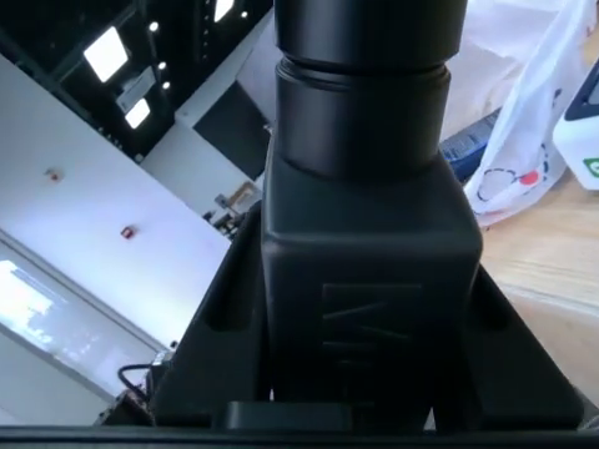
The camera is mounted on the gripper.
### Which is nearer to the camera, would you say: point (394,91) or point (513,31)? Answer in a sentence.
That's point (394,91).

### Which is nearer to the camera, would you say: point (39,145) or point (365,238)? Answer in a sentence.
That's point (365,238).

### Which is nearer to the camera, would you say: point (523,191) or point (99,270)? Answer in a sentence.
That's point (523,191).

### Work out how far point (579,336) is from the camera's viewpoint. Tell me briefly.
About 0.273 metres from the camera.

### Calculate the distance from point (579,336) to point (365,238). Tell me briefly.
Looks like 0.288 metres.

